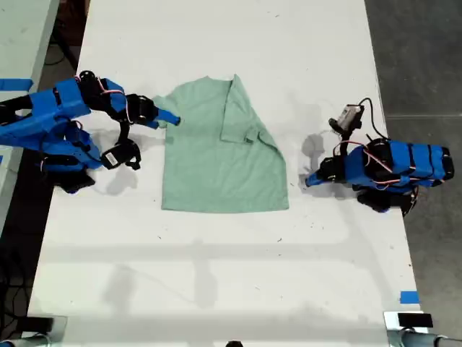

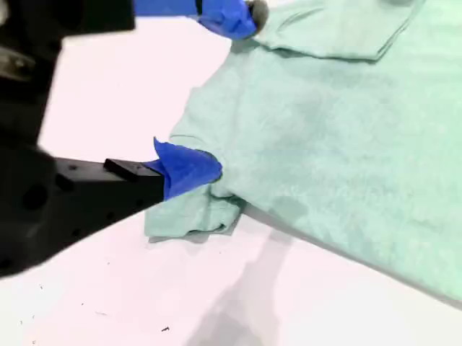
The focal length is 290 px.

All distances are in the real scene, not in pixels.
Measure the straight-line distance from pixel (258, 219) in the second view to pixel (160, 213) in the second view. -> 7.6 cm
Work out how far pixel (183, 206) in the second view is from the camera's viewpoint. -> 21.7 cm
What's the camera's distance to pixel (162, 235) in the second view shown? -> 21.7 cm
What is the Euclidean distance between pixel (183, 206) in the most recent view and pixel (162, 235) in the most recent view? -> 2.8 cm
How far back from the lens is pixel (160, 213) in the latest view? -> 22.1 cm
